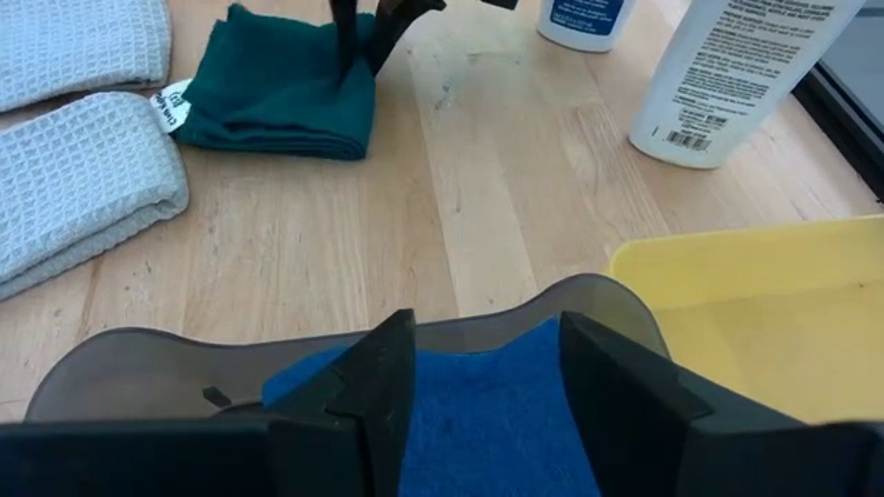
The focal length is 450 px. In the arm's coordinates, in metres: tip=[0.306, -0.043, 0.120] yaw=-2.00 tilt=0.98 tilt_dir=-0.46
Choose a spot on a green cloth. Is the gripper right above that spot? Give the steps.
Green cloth: pixel (274, 102)
Spot straight below the gripper: (454, 441)
Error right in the image ≈ -0.113 m
Error up in the image ≈ 0.190 m
Image right, in the arm's axes = (cos(yaw), sin(yaw)) = (cos(-2.00), sin(-2.00)) = (-0.416, -0.909)
Image up, in the arm's axes = (-sin(yaw), cos(yaw)) = (0.909, -0.416)
Move = error right × image right + error up × image up = -0.113 × (-0.416, -0.909) + 0.190 × (0.909, -0.416) = (0.220, 0.024) m
Target = tip + move = (0.306, -0.043) + (0.220, 0.024) = (0.526, -0.019) m
Length of the move = √(0.220² + 0.024²) = 0.221 m
Lined up (within 0.02 m)? 0.221 ≥ 0.02, so no
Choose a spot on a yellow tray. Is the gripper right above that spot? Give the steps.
Yellow tray: pixel (763, 297)
Spot straight below the gripper: (454, 441)
Error right in the image ≈ 0.179 m
Error up in the image ≈ 0.080 m
Image right, in the arm's axes = (cos(yaw), sin(yaw)) = (cos(-2.00), sin(-2.00)) = (-0.416, -0.909)
Image up, in the arm's axes = (-sin(yaw), cos(yaw)) = (0.909, -0.416)
Move = error right × image right + error up × image up = 0.179 × (-0.416, -0.909) + 0.080 × (0.909, -0.416) = (-0.002, -0.196) m
Target = tip + move = (0.306, -0.043) + (-0.002, -0.196) = (0.304, -0.239) m
Length of the move = √((-0.002)² + (-0.196)²) = 0.196 m
Lined up (within 0.02 m)? 0.196 ≥ 0.02, so no
